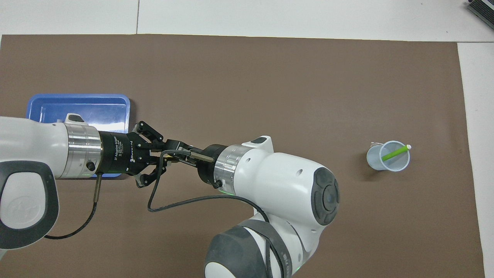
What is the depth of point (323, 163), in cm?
87.4
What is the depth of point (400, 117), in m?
0.896
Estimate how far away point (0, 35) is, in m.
0.930
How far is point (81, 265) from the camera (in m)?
0.812
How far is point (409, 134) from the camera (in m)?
0.892
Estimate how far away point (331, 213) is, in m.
0.335
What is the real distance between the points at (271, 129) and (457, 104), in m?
0.641
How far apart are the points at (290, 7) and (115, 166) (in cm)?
81.9
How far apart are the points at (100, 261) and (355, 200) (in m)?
0.826
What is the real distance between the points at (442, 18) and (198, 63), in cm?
89.1
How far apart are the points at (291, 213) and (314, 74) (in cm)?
69.5
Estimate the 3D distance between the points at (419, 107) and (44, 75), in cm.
128.6
